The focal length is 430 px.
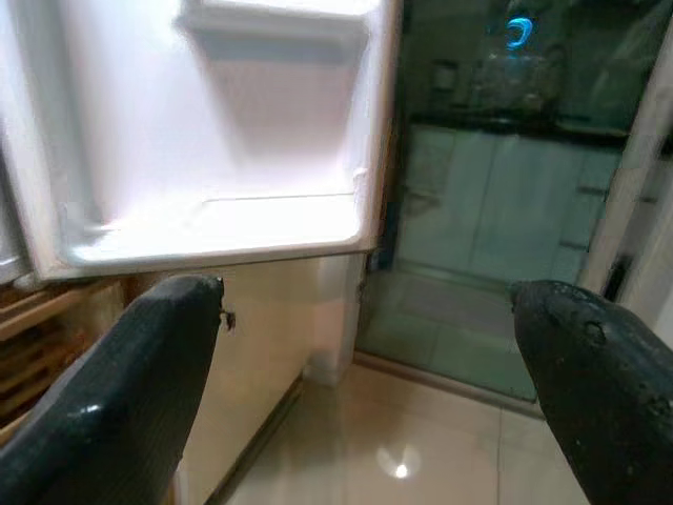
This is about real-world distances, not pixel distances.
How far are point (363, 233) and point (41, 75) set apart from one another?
1.098 ft

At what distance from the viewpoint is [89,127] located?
40.4 centimetres

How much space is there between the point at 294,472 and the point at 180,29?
0.916m

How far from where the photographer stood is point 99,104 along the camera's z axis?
1.306 ft

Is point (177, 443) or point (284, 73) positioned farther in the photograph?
point (284, 73)

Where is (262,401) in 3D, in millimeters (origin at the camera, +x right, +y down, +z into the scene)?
(-165, 329, 928)

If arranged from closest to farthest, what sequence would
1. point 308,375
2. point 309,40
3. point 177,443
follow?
1. point 177,443
2. point 309,40
3. point 308,375

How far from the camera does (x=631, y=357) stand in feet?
0.215

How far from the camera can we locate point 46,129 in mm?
386

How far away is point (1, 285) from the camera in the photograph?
0.404 meters

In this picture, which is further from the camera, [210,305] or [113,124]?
[113,124]

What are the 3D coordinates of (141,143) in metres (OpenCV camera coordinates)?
(-0.195, -0.104, 0.421)

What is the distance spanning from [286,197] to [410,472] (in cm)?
78.1

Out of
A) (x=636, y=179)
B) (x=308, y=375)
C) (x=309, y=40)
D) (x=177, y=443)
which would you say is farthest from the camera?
(x=308, y=375)

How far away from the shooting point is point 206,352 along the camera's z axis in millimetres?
90

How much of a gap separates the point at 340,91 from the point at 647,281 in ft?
2.619

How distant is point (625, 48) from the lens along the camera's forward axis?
105.7 centimetres

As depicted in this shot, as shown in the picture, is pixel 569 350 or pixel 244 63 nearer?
pixel 569 350

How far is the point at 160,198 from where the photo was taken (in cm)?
44.5

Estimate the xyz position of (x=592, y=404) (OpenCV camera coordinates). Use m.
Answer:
(0.042, 0.026, 0.071)

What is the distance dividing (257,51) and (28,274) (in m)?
0.310

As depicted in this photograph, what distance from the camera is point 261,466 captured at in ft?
3.183
